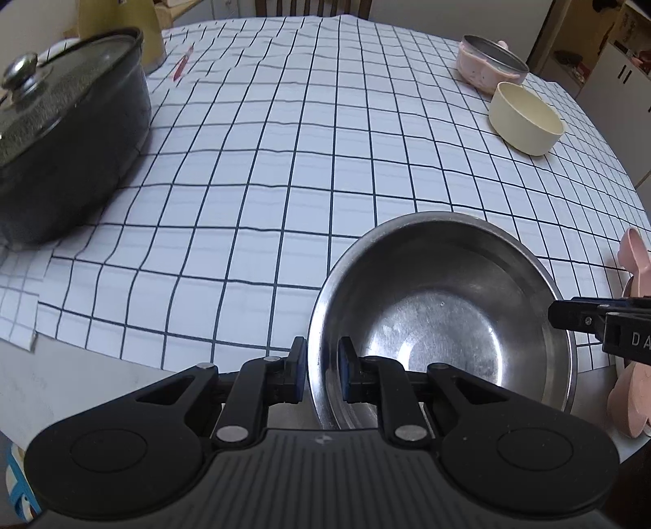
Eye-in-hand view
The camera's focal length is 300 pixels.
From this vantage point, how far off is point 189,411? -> It's about 6.4 centimetres away.
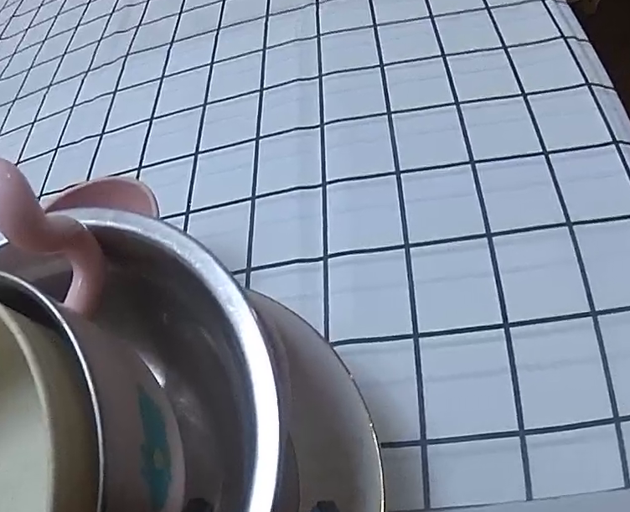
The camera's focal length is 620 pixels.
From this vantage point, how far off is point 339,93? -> It's about 35.6 centimetres away.
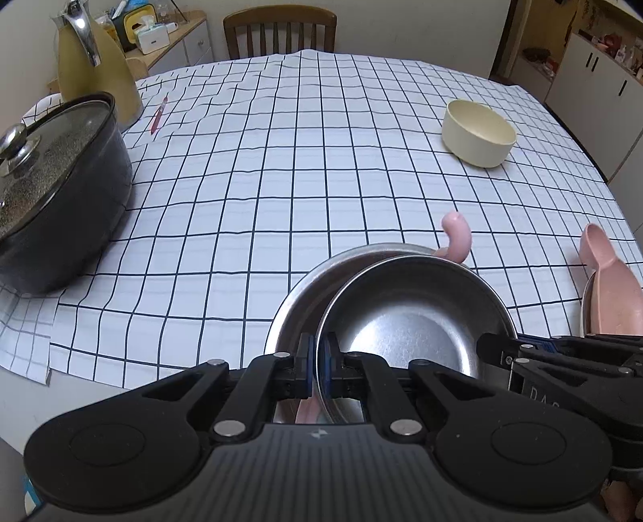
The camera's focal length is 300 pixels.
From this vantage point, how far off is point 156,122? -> It's about 41.4 centimetres away.
